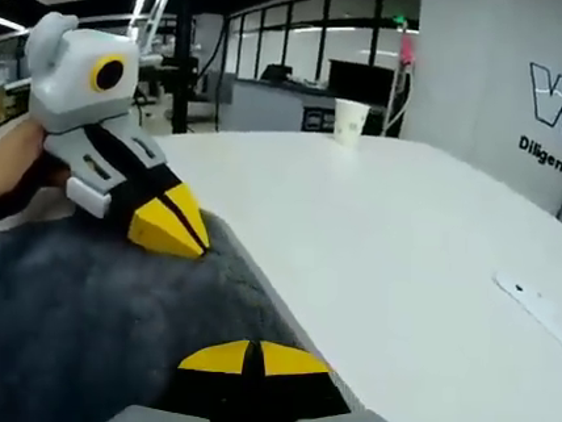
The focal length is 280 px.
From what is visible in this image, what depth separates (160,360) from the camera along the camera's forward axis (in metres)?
0.10

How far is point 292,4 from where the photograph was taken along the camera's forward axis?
412.4 centimetres

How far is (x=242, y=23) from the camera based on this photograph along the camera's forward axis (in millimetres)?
5473

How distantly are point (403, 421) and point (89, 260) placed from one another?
0.638ft

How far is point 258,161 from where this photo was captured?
14.35 inches

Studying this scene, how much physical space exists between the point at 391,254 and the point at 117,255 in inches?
8.07

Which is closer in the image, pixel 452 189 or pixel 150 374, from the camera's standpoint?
pixel 150 374

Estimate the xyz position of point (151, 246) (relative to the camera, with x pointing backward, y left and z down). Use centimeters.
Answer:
(-16.0, 8.1, 2.2)

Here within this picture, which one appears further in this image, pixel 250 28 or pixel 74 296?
pixel 250 28

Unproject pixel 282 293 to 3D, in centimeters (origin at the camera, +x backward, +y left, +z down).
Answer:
(-15.9, -0.2, 4.9)

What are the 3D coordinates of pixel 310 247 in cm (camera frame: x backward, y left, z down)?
(-20.6, -2.2, 2.7)

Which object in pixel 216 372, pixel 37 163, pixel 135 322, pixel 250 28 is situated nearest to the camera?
pixel 216 372

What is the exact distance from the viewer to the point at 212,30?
215.37 inches

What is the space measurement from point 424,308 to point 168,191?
19.0cm

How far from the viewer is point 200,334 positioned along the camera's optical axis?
11.7 cm

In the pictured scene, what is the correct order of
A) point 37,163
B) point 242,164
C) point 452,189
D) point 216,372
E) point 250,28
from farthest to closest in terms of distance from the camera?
point 250,28
point 452,189
point 242,164
point 37,163
point 216,372

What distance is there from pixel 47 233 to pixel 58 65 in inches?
4.72

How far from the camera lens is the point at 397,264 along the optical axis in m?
0.20

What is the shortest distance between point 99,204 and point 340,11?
457.5 centimetres

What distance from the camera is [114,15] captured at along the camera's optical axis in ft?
14.20

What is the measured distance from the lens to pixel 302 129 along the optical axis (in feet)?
6.62

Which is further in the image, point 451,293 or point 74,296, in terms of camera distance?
point 451,293

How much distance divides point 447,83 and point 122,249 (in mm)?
2610
